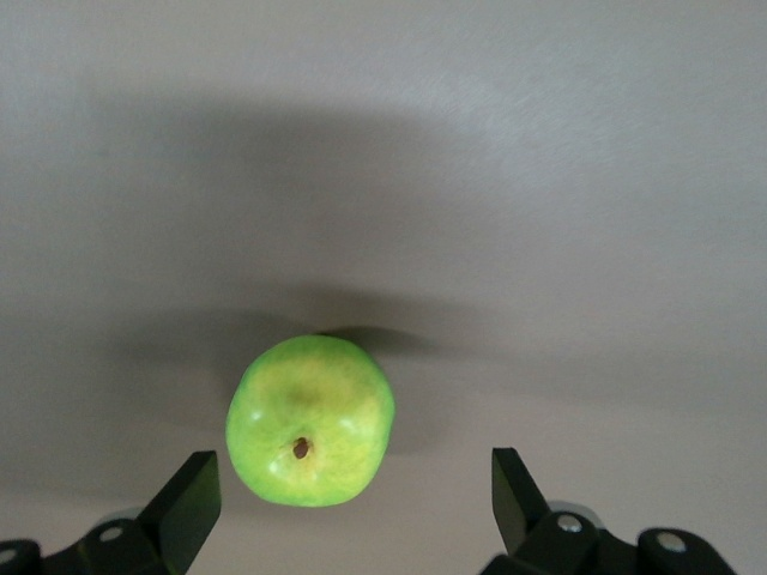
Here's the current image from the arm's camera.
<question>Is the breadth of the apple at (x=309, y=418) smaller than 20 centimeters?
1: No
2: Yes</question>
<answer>2: Yes</answer>
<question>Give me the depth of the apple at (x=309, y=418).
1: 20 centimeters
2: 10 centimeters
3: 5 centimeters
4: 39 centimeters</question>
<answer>1: 20 centimeters</answer>
